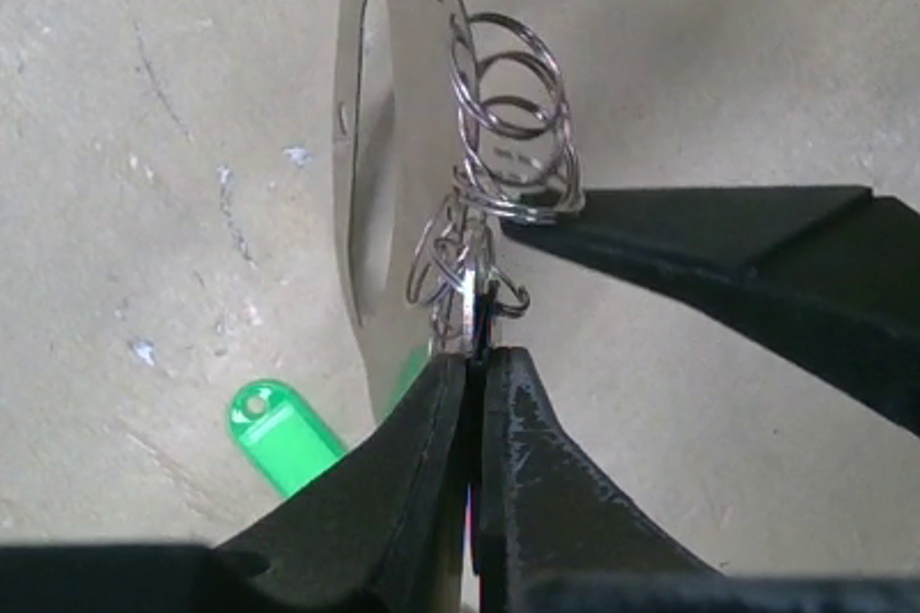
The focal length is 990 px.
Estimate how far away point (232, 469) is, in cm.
28.5
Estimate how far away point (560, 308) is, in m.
0.29
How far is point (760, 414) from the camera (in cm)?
29.7
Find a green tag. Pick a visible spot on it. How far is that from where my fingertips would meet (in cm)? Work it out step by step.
Where the fingertips would meet: at (483, 369), depth ~ 14.8 cm
Green tag: at (281, 432), depth ~ 28.1 cm
Ahead = object depth - fingertip depth = 28.1 - 14.8 = 13.3 cm
Right of the fingertips ~ -6.5 cm
Down from the fingertips ~ 4.1 cm
Total distance = sqrt(ahead**2 + right**2 + down**2) = sqrt(13.3**2 + (-6.5)**2 + 4.1**2) = 15.4 cm
